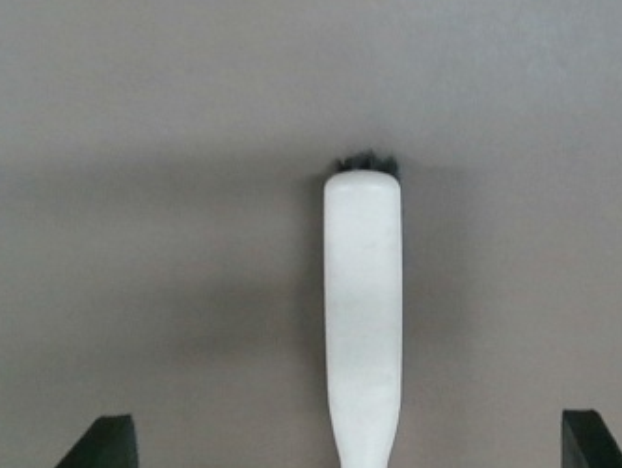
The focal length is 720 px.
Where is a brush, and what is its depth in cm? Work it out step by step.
Position in the image: (362, 194)
Edges: (328, 379), (399, 379)
Apparent span = 399 − 328 = 71 px
Real span ≈ 3.7 cm
Distance = focal length × real span ÷ apparent span = 720 × 3.7 ÷ 71 = 37.5 cm
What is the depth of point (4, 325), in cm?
41.2
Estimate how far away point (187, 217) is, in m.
0.404
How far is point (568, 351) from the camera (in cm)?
41.2
